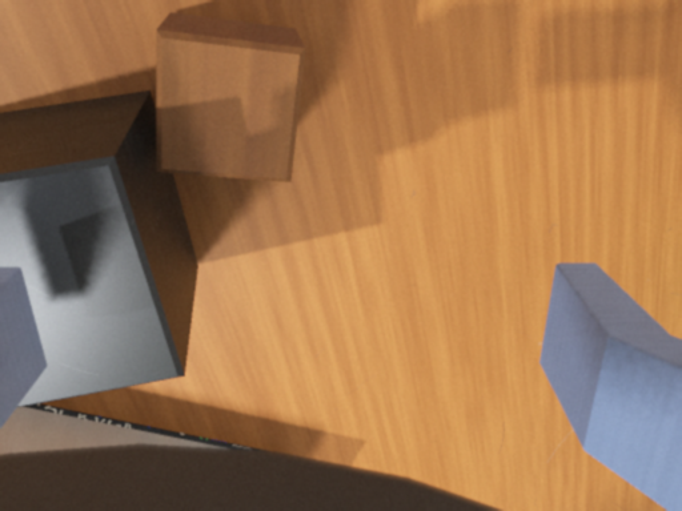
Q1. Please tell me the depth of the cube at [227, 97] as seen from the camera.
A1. About 0.134 m.

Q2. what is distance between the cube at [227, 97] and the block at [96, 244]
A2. approx 0.043 m

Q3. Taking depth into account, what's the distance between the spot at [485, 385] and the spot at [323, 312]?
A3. Just about 0.075 m.

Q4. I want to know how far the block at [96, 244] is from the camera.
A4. Estimated at 0.121 m.

